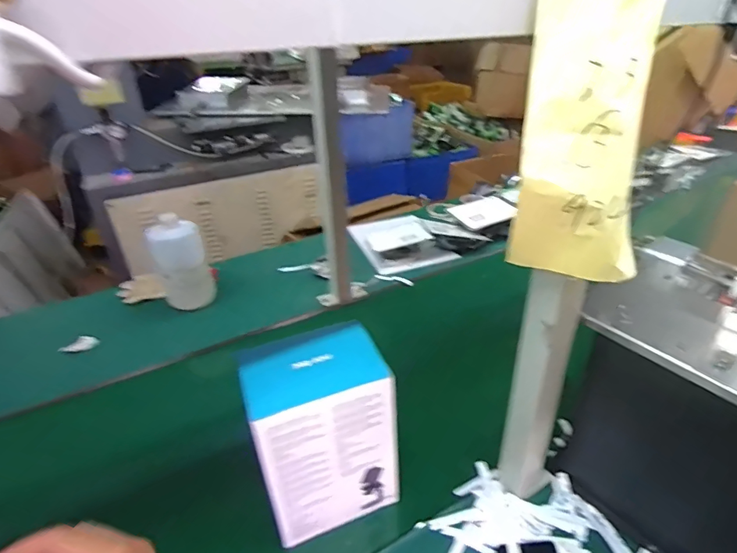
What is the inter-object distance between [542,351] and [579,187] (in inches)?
7.80

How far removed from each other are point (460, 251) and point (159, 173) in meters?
1.352

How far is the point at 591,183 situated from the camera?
1.140 feet

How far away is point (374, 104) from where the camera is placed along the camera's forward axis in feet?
7.147

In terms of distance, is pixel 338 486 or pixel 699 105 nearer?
pixel 338 486

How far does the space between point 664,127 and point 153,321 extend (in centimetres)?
216.9

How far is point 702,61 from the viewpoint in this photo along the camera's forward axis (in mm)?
1799

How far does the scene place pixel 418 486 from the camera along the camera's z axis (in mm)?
1188

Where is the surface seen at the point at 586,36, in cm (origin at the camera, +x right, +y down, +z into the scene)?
(14.9, -16.3, 30.5)

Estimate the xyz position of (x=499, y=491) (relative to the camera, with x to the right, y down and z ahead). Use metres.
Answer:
(0.179, 0.290, 0.613)

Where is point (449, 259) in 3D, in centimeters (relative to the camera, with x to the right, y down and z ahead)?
(21.5, -4.3, 119.7)

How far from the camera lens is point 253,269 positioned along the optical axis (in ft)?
3.929

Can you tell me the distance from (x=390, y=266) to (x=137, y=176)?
1.242 metres

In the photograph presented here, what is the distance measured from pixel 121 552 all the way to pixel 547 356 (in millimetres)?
400

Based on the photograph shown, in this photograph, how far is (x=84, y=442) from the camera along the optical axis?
722 mm

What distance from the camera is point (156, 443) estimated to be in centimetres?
72.6

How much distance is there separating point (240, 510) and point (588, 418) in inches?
20.66

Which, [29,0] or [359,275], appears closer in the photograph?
[29,0]

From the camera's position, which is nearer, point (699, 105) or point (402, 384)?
point (402, 384)

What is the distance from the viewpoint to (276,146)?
2134mm

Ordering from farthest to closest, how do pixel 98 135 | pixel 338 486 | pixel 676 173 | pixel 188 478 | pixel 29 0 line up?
pixel 98 135 → pixel 676 173 → pixel 188 478 → pixel 338 486 → pixel 29 0

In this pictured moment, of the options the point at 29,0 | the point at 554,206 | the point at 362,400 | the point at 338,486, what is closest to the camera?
the point at 29,0

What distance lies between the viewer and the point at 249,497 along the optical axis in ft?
2.249
